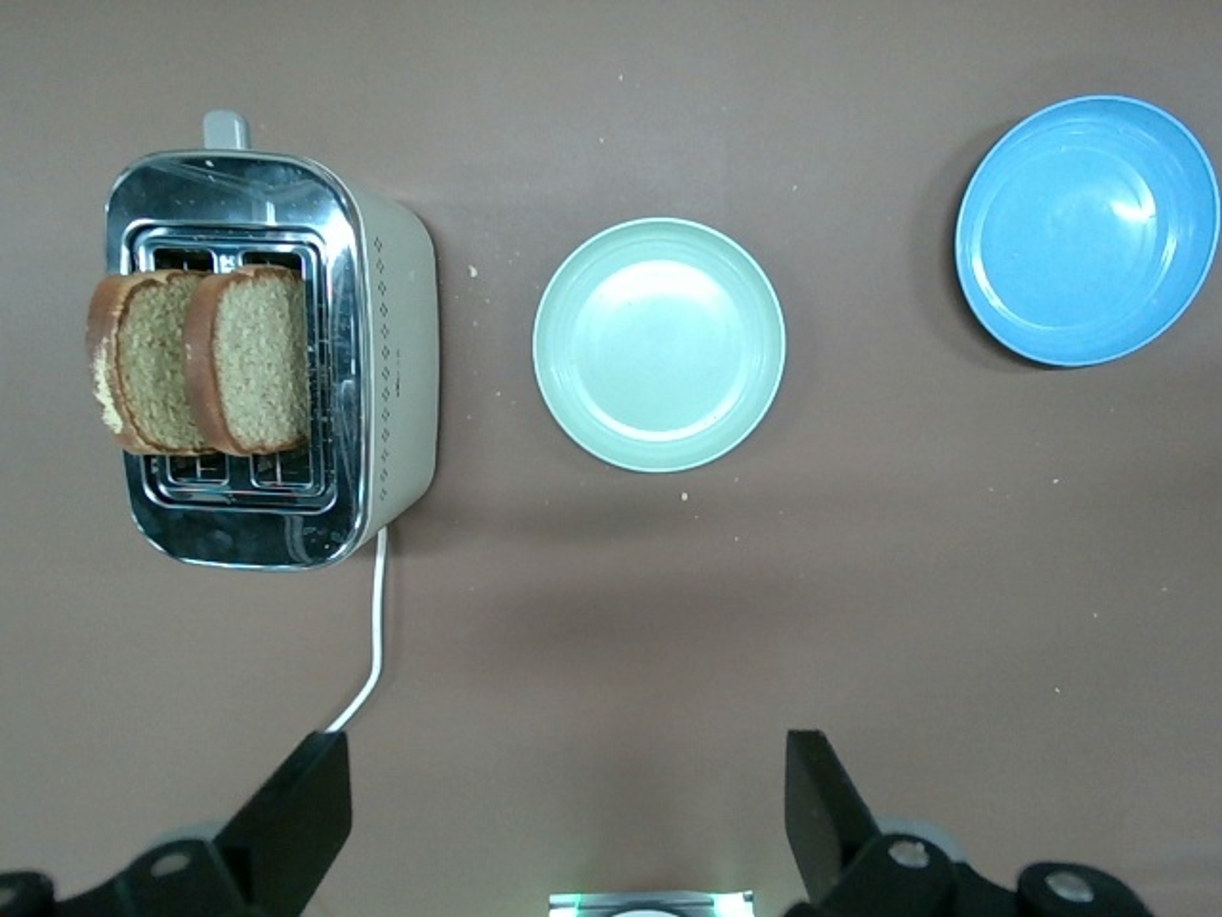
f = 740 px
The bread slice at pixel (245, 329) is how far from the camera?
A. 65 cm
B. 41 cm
B
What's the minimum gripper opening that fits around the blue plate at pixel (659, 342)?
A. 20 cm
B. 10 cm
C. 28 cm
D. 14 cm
A
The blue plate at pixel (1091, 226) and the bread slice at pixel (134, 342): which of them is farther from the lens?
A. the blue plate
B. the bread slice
A
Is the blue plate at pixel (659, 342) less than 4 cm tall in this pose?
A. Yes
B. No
A
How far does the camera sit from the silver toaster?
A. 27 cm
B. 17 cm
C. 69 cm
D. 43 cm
D
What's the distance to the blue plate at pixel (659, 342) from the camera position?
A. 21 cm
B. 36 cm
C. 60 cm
C
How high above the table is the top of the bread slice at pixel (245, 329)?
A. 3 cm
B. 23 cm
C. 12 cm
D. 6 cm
B
